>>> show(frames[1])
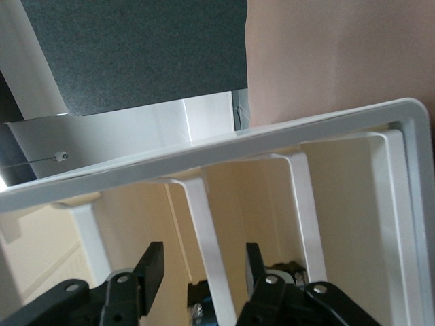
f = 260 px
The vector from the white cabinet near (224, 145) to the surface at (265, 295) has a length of 0.080 m.
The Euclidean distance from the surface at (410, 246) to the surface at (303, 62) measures 0.240 m.
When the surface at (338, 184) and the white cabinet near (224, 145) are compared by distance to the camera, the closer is the white cabinet near (224, 145).
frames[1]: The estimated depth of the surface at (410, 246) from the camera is 0.182 m.
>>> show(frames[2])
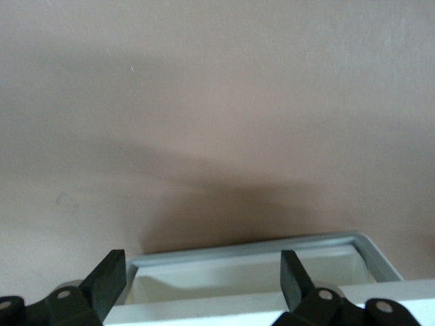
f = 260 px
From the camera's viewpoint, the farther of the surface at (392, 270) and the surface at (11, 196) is the surface at (11, 196).
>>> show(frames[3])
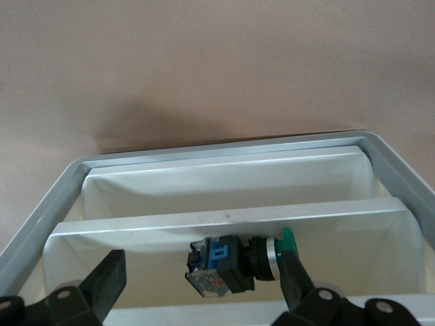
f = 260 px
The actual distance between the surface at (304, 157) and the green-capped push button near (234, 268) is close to 0.114 m.
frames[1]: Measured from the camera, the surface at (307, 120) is 0.162 m away.
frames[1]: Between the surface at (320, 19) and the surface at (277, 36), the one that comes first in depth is the surface at (320, 19).
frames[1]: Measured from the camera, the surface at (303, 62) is 0.330 m away.
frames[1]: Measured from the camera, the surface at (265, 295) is 0.102 m away.
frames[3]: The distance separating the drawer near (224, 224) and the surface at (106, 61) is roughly 0.159 m.
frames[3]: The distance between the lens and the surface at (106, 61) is 0.211 m.
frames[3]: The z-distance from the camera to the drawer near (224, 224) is 0.181 m.
